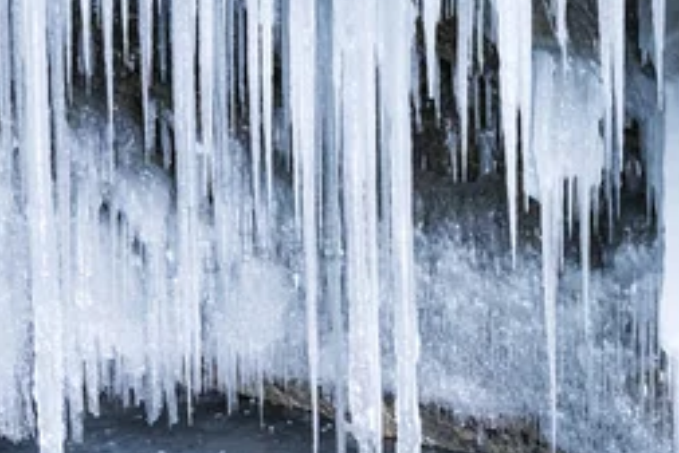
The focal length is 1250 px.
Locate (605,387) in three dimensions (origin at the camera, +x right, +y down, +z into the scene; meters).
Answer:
(1.78, 1.08, 8.22)

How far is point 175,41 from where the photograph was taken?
727 centimetres

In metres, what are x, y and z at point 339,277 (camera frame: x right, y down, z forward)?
(0.01, 0.40, 9.95)

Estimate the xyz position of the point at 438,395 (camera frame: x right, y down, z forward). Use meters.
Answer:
(0.78, 1.32, 9.76)

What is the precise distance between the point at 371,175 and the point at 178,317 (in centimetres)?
539

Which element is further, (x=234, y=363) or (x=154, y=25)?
(x=234, y=363)

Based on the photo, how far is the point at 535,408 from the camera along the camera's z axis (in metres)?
8.93

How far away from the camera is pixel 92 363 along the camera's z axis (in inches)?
435

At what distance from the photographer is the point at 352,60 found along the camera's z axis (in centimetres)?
611

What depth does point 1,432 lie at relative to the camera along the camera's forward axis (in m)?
10.7

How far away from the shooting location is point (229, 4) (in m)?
7.81

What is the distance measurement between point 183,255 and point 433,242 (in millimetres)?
1990

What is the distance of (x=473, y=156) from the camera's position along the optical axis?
8.65m

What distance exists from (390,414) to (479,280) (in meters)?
1.93

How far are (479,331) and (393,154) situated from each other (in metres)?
3.76

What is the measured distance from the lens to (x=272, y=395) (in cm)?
1139

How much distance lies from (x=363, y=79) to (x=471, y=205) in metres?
2.99

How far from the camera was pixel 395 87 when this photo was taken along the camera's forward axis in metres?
5.64

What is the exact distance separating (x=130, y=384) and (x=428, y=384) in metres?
3.00
